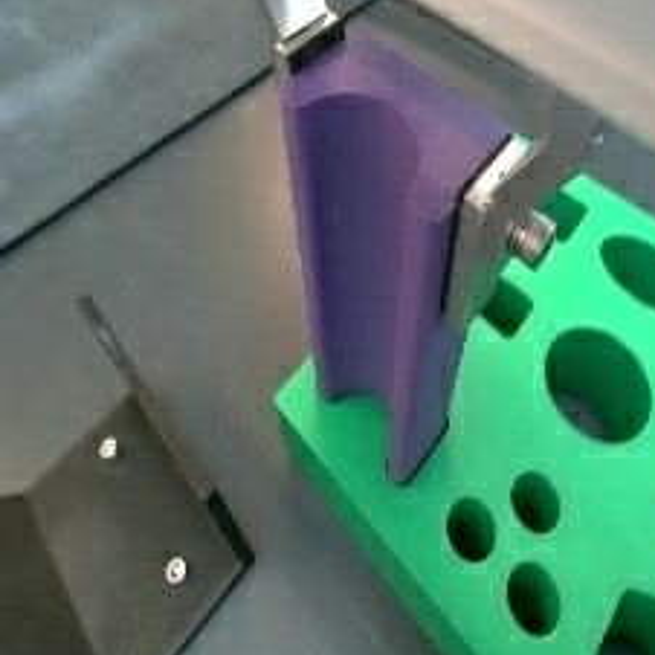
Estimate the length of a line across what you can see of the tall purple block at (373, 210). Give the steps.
Real size ≈ 13.0 cm
Opposite edges: (333, 397), (406, 60)
Apparent size = √((406 - 333)² + (397 - 60)²) = 345 px
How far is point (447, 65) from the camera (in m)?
0.472
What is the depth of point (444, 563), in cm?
19.2
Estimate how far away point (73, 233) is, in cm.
37.2
